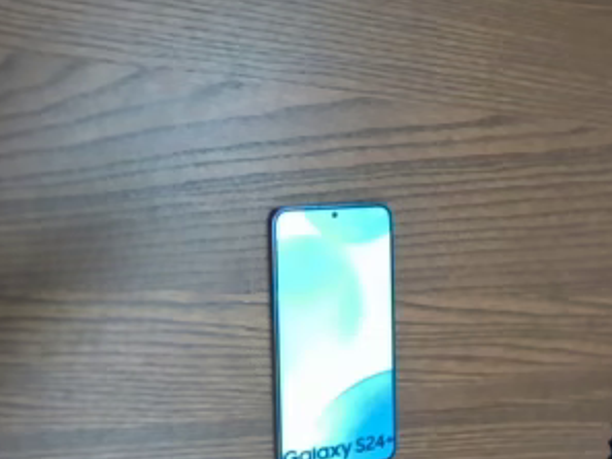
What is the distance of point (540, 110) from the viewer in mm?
450

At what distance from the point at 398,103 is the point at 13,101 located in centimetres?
21.9

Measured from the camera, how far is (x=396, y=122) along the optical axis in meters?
0.411

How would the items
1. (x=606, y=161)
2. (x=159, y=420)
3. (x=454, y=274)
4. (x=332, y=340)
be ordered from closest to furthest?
(x=159, y=420) → (x=332, y=340) → (x=454, y=274) → (x=606, y=161)

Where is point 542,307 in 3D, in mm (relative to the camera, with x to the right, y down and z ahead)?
(162, 53, 462)

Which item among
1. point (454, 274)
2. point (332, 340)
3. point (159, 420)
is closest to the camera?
point (159, 420)

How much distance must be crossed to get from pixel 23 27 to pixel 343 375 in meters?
0.259

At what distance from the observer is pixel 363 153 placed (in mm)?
405

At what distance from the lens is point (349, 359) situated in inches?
15.82

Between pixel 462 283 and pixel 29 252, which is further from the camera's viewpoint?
pixel 462 283

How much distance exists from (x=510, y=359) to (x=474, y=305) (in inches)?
1.89

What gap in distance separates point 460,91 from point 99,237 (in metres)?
0.239

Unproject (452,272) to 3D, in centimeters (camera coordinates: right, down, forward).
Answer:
(9.4, 2.7, 43.3)

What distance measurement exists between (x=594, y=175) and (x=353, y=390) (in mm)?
231

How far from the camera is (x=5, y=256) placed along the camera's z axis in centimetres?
33.7

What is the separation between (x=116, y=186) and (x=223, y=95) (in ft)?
0.252

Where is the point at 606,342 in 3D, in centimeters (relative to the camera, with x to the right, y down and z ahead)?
(21.7, 8.1, 48.6)

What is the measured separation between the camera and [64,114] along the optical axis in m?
0.342

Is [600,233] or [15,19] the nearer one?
[15,19]

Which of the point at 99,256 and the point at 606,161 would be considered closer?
the point at 99,256

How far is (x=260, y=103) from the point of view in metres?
0.379

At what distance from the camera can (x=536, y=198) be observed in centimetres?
45.4

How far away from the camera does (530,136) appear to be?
1.473 ft
